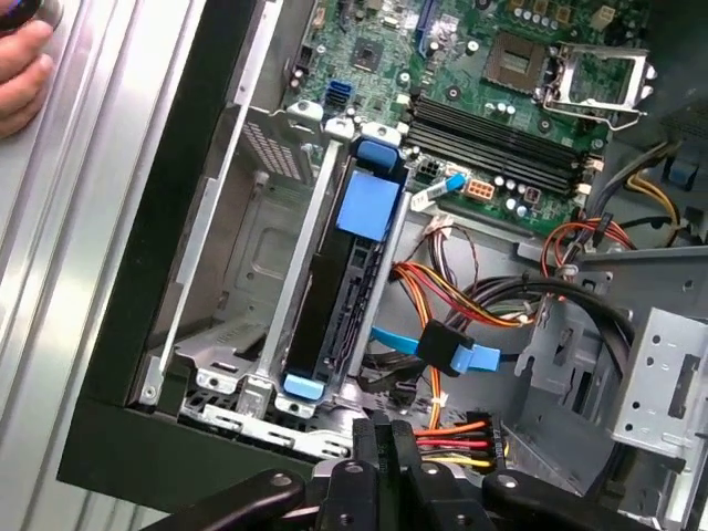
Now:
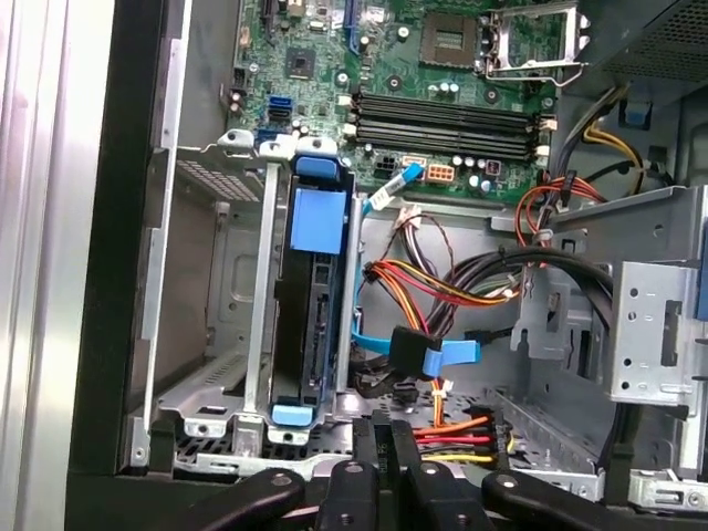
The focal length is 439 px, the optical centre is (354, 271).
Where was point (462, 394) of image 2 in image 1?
[455, 408]
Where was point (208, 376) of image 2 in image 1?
[220, 336]
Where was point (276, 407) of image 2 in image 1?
[289, 376]
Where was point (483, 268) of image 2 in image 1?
[504, 289]
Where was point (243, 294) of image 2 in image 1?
[263, 266]
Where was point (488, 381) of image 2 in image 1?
[482, 401]
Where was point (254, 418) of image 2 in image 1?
[264, 383]
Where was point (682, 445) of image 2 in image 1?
[671, 497]
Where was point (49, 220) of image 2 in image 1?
[91, 155]
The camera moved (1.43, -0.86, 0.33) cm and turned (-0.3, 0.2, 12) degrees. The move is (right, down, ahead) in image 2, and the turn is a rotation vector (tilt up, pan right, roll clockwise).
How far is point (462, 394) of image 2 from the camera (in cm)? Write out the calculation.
In image 1: (455, 408)
Lens distortion: small
Without the rotation = (455, 408) rotated by (0.3, -0.2, -12) degrees = (479, 382)
Disparity in x = 479 - 462 = 17 px
Pixels from centre = 479 - 354 = 125 px
Depth = (focal length * move right - pixels from centre * move ahead) / disparity = (439 * 1.43 - 125 * 0.33) / 17 = (627.77 - 41.25) / 17 = 586.52 / 17 = 34.5 cm
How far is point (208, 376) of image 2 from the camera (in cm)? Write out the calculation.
In image 1: (220, 336)
Lens distortion: small
Without the rotation = (220, 336) rotated by (0.3, -0.2, -12) degrees = (235, 360)
Disparity in x = 235 - 208 = 27 px
Pixels from centre = 235 - 354 = -119 px
Depth = (focal length * move right - pixels from centre * move ahead) / disparity = (439 * 1.43 - (-119) * 0.33) / 27 = (627.77 - (-39.27)) / 27 = 667.04 / 27 = 24.7 cm
